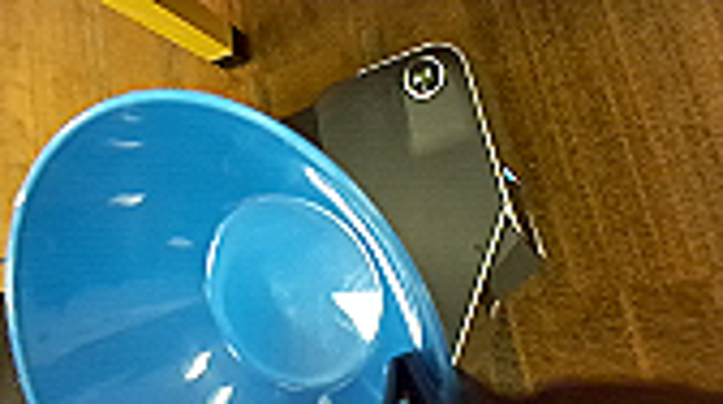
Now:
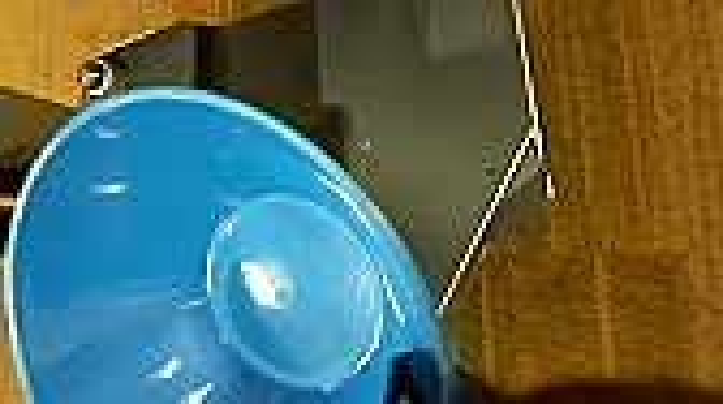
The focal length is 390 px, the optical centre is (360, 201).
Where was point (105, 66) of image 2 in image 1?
hidden
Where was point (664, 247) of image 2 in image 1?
[686, 276]
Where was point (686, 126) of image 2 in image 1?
[685, 158]
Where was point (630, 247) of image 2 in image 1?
[651, 280]
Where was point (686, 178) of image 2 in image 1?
[695, 207]
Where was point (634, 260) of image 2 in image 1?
[658, 292]
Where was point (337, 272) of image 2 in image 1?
moved
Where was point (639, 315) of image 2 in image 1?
[673, 347]
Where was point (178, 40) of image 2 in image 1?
hidden
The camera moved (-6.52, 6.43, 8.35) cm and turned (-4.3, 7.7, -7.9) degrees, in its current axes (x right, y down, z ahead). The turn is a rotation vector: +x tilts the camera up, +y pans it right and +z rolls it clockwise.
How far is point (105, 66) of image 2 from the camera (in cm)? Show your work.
Same point in image 1: hidden, so can't triangulate
Depth by eye ≈ 58.4 cm
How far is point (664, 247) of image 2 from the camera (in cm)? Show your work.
Same point in image 1: (686, 276)
Lens distortion: small
With the camera's turn undone = (686, 276) rotated by (4.3, -7.7, 7.9) degrees = (592, 277)
Parallax in x = 592 − 664 = -72 px
Pixels from centre = 592 − 360 = 232 px
Depth = (focal length × move right − pixels from centre × move ahead) ÷ parallax = (390 × (-6.52) − 232 × 8.35) ÷ (-72) = (-2542.8 − 1937.2) ÷ (-72) = -4480 ÷ (-72) = 62.2 cm
